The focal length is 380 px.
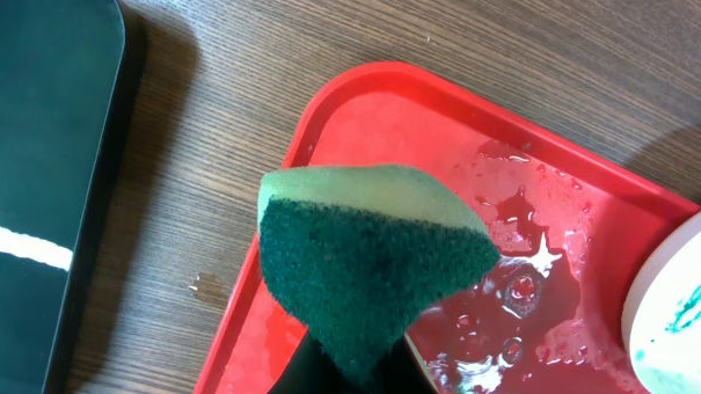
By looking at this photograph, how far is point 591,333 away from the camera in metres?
0.263

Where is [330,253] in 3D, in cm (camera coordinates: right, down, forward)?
(-0.3, 1.0, 6.7)

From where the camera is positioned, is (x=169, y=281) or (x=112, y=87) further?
(x=169, y=281)

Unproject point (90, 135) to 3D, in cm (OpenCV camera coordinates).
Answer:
(-13.3, -3.2, 19.4)

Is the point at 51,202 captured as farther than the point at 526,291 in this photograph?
No

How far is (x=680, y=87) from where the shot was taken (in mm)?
223

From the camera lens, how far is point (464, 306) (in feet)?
0.804

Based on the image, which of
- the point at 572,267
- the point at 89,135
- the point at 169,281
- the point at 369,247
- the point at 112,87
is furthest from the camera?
the point at 572,267

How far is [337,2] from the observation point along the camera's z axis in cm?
19.1

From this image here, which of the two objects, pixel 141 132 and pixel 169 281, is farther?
pixel 169 281

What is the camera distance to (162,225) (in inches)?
8.36

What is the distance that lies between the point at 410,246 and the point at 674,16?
25.4cm

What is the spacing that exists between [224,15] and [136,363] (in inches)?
8.29

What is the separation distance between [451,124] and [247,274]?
0.463 feet

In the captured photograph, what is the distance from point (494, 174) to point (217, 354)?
19.4 centimetres

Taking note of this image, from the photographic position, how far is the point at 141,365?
234 millimetres

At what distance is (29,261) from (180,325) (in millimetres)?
87

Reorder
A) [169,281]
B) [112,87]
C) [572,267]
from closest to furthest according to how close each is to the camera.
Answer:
[112,87], [169,281], [572,267]

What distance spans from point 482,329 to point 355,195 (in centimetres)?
21.9

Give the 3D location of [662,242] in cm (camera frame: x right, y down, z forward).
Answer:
(19.9, 2.9, 23.4)

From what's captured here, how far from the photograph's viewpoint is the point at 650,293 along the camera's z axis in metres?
0.235

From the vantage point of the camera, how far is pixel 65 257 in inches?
8.24

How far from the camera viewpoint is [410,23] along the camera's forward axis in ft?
0.649
